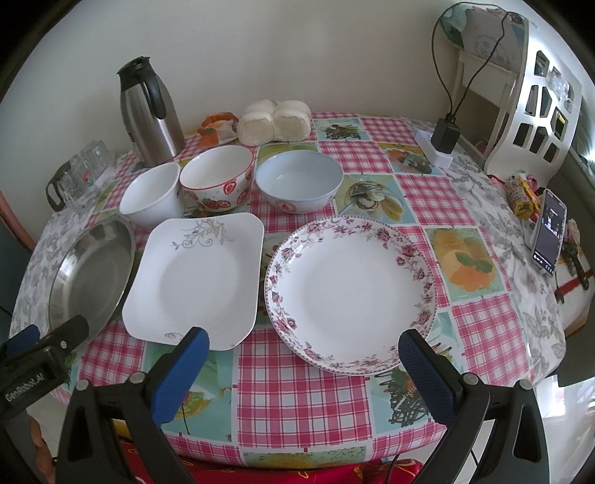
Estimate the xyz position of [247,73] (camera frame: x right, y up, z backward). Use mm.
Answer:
(-143, 493, -433)

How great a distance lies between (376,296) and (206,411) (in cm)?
21.4

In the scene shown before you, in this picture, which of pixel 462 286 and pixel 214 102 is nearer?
pixel 462 286

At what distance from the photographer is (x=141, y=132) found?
0.351 m

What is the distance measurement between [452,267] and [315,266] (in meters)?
0.188

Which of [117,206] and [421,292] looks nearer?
[421,292]

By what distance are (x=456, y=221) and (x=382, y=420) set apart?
1.010 ft

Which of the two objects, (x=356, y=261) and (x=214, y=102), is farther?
(x=214, y=102)

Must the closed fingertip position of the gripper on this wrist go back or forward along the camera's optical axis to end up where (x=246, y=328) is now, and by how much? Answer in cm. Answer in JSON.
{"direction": "forward", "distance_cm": 7.1}

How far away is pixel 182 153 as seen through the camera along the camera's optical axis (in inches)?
17.46

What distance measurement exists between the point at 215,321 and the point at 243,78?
1.947 feet

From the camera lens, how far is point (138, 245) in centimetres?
29.6

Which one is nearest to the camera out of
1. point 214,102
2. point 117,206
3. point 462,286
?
point 462,286

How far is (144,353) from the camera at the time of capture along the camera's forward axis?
20.6 cm

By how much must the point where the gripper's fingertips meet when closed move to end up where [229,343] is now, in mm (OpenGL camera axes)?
(-66, -37, -60)

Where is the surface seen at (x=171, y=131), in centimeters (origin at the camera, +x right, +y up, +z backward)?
(-30.1, 30.1, -40.1)

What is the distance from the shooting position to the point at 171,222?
27.6cm

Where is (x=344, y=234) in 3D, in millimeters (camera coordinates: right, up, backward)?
(52, 34, -275)

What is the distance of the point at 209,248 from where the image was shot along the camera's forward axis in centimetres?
27.8

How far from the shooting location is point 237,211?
322 millimetres

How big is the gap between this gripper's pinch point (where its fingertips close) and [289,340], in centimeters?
7.3

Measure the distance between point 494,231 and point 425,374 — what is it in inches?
14.80

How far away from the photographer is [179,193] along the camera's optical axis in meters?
0.294

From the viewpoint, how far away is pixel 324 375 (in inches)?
7.80

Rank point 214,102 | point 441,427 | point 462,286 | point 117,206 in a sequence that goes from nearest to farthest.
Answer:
point 441,427, point 462,286, point 117,206, point 214,102

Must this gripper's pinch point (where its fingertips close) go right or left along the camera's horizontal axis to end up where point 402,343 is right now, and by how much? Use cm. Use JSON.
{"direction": "right", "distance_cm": 4.7}

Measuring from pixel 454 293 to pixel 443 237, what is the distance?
0.292ft
